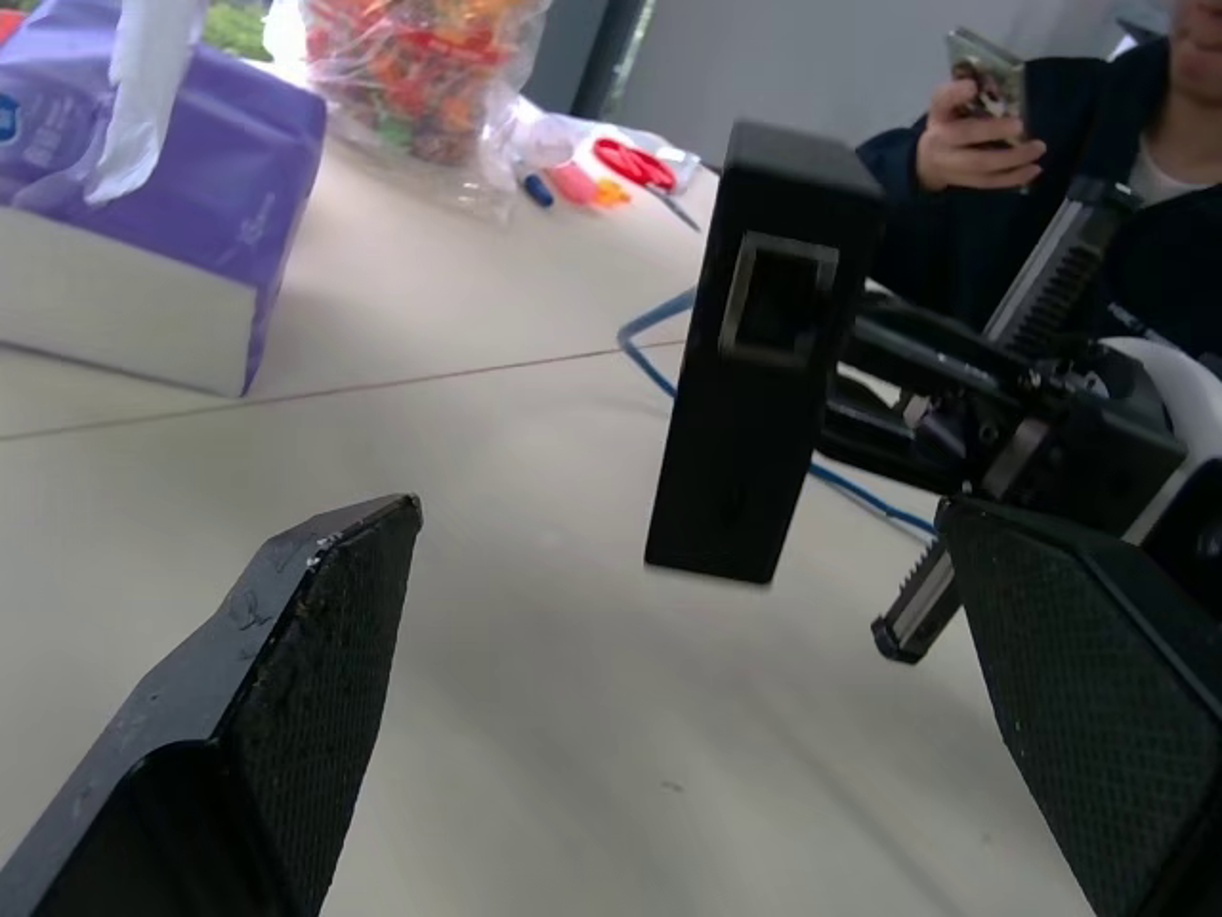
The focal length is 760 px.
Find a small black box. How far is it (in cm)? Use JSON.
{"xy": [795, 230], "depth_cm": 10.5}
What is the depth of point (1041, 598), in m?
0.078
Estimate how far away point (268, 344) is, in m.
0.266
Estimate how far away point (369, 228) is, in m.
0.358
